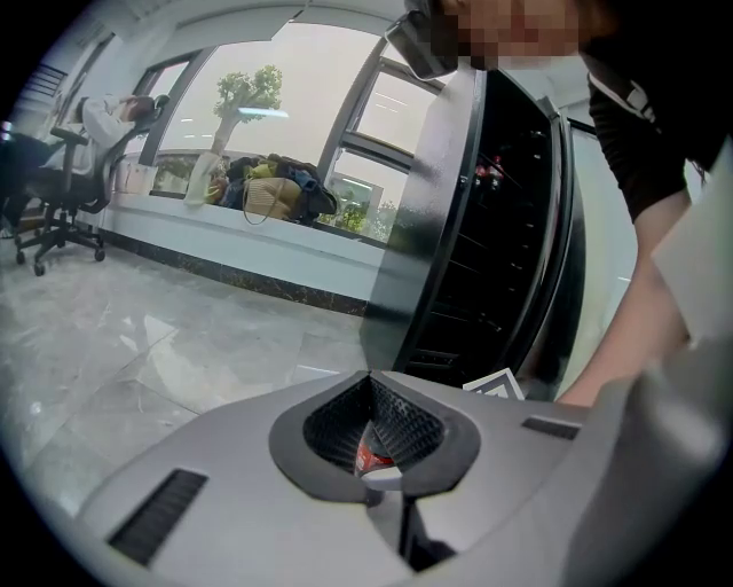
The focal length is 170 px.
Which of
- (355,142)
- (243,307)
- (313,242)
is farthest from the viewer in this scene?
(355,142)

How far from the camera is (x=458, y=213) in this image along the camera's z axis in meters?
0.294

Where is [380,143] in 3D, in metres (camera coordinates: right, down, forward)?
(0.092, -0.965, 0.930)

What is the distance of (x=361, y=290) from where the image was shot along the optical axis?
0.907 m

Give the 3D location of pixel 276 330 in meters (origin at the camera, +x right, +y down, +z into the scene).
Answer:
(-0.332, 0.147, 0.586)

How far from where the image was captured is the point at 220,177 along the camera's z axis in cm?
62.7

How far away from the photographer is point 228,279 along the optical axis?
0.779 metres

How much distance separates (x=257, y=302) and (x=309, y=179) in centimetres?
64.1

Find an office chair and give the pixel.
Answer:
(53, 195)

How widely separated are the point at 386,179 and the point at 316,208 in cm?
54.6

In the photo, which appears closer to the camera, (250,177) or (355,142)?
(250,177)

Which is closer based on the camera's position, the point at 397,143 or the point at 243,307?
the point at 243,307

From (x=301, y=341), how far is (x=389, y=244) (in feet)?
1.511

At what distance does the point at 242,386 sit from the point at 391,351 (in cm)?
36.7

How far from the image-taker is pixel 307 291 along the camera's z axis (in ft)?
2.837

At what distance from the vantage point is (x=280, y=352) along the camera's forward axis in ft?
1.590

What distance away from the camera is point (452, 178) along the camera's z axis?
0.293 meters

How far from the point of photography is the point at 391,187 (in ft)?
3.520
